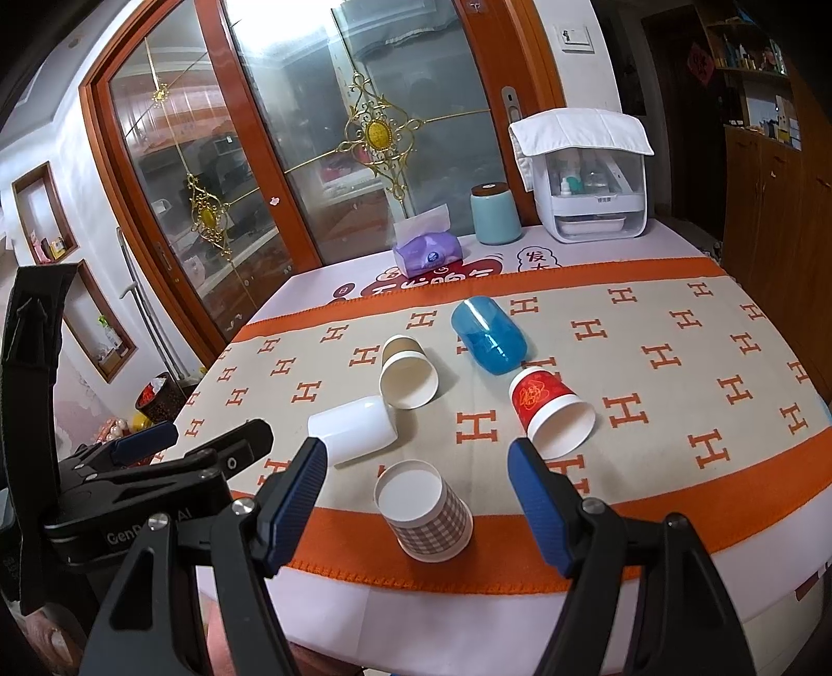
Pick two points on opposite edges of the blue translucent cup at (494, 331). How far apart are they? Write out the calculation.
True span ≈ 6.8 cm
Edges: (469, 352), (510, 319)
Apparent span = sqrt((510 - 469)^2 + (352 - 319)^2) = 53 px
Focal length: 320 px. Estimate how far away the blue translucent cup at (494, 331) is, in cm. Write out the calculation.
Depth = focal length * true span / apparent span = 320 * 6.8 / 53 = 41.1 cm
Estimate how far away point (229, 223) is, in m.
0.923
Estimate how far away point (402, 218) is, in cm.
84.1
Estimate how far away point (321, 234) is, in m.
0.895
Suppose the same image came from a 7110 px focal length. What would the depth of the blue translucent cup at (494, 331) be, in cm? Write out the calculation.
Depth = focal length * true span / apparent span = 7110 * 6.8 / 53 = 912.2 cm
